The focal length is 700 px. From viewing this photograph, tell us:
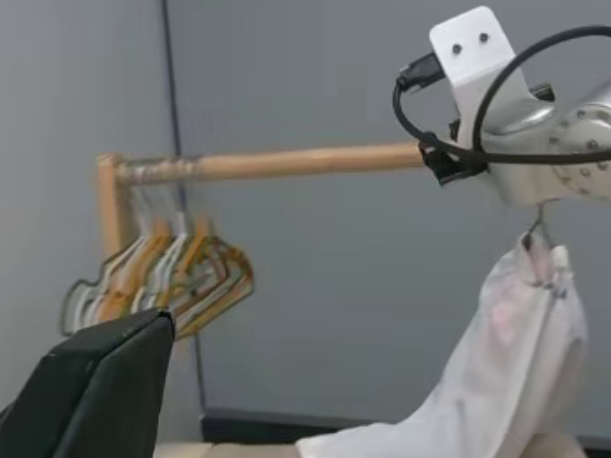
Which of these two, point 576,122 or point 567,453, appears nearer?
point 576,122

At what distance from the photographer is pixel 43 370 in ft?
0.252

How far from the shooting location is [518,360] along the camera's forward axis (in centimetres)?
56.7

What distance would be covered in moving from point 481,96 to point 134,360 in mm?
359

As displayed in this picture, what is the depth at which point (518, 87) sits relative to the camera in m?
0.412

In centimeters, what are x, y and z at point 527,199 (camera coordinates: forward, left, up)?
(42.9, -13.8, 1.8)

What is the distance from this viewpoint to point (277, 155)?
0.742 metres

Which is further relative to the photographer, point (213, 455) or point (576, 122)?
point (213, 455)

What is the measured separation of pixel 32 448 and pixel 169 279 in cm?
65.6

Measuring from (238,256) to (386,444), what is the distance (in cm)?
30.6

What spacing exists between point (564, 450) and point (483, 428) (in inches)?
4.42

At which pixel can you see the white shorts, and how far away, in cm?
[481,398], 59.9 cm

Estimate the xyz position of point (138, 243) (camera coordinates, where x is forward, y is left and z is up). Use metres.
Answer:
(0.759, 0.181, -0.018)

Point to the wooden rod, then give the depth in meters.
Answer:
[301, 161], 0.729 meters

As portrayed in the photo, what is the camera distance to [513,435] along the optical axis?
56.7 cm

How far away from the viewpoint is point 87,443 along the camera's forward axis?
0.069 m

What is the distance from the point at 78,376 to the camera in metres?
0.075

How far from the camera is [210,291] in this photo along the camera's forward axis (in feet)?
2.616
